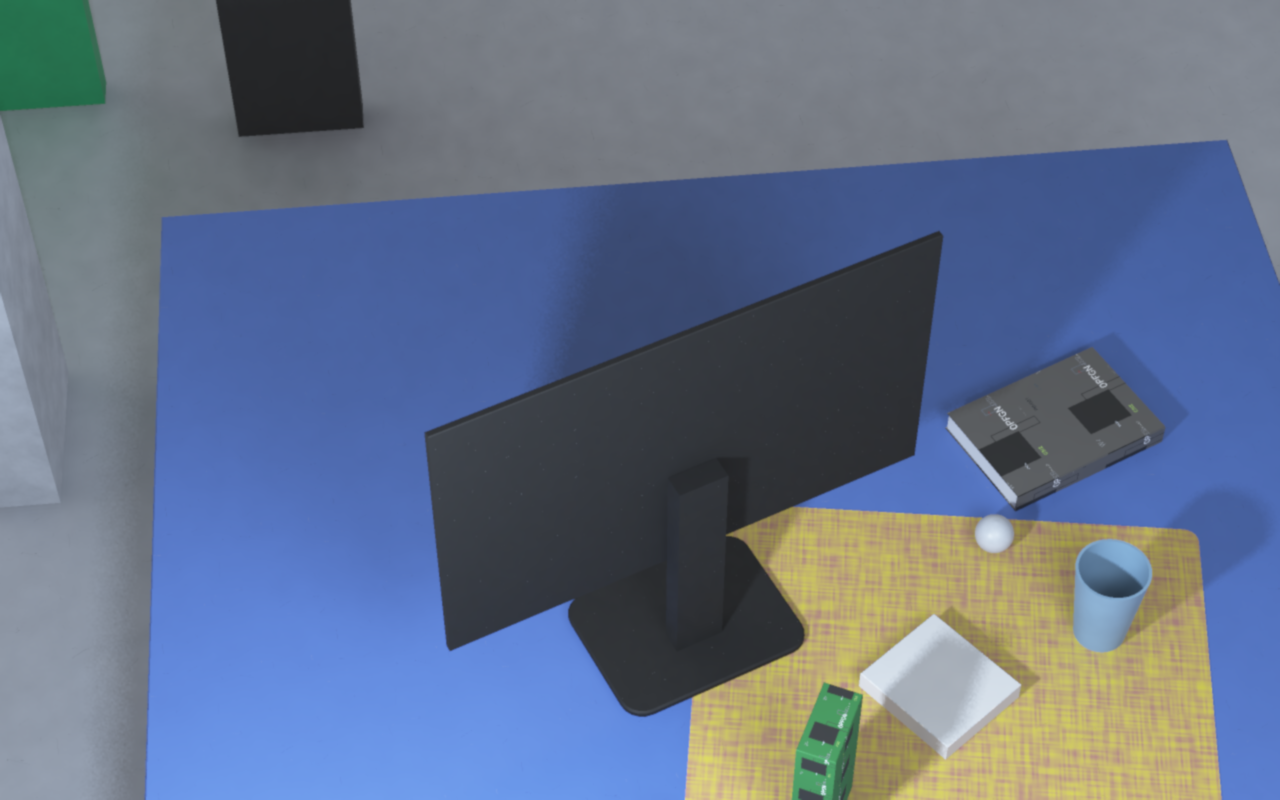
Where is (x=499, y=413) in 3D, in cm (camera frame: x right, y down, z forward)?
(-12.8, 1.2, 229.6)

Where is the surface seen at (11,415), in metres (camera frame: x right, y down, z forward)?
(-0.913, 0.023, 3.648)

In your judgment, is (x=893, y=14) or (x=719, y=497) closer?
(x=719, y=497)

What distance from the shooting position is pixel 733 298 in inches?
119.48

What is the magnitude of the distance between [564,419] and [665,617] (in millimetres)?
438

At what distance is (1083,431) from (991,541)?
201mm

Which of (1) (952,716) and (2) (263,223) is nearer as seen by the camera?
(1) (952,716)

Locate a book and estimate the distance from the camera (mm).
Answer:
(1054, 428), 2867 mm

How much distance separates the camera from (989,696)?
2.633 m

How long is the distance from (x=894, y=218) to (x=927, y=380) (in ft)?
0.875

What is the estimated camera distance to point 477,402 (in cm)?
292.9

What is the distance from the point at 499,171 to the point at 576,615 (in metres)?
1.687

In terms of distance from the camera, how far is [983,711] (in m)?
2.621

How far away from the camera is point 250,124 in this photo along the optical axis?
4.308 m

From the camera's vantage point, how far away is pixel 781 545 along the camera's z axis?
9.161 feet

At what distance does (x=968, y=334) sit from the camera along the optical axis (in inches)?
117.98

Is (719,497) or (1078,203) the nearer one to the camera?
(719,497)

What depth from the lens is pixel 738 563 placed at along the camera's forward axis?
108.81 inches

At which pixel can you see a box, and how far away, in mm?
[828,746], 2420 mm
